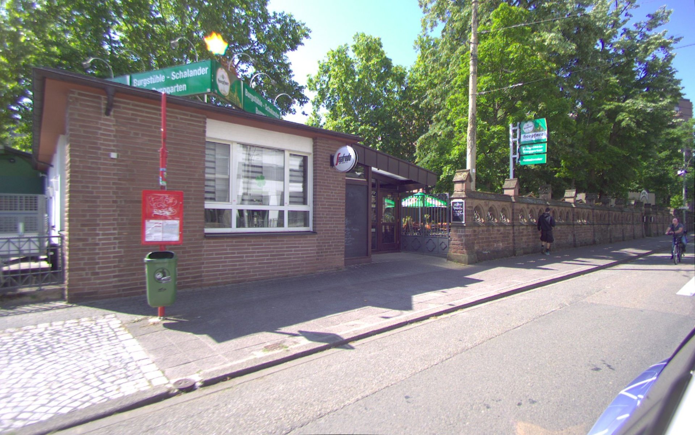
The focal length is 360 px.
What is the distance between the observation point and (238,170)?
798 cm

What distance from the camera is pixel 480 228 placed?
11.8 meters

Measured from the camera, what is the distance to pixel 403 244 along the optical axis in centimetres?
1317

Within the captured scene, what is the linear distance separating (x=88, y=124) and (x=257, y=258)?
3780 millimetres

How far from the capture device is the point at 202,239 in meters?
7.00

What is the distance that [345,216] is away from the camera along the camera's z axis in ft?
31.4

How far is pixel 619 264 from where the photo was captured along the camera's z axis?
42.9 feet

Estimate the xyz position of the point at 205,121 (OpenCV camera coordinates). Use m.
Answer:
(-2.70, -1.73, 7.08)

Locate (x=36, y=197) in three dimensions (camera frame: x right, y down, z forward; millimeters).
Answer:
(-5496, -280, 6448)

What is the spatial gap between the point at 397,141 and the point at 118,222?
3981 cm

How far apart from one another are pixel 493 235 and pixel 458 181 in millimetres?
2472

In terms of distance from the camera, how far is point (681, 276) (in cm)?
985

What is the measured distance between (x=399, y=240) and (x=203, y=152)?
26.4 feet

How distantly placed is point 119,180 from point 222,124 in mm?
2267

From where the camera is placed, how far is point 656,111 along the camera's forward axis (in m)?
28.8

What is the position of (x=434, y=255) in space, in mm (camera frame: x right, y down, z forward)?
(3110, 1348, 12144)

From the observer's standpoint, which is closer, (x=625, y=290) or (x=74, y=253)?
(x=74, y=253)

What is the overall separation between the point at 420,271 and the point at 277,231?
381 centimetres

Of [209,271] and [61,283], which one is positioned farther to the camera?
[209,271]

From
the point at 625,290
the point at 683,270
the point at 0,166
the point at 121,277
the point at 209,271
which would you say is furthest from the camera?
the point at 0,166

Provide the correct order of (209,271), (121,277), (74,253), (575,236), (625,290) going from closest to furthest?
(74,253), (121,277), (209,271), (625,290), (575,236)

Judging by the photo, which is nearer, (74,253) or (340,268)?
(74,253)

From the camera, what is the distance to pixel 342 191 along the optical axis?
936 centimetres
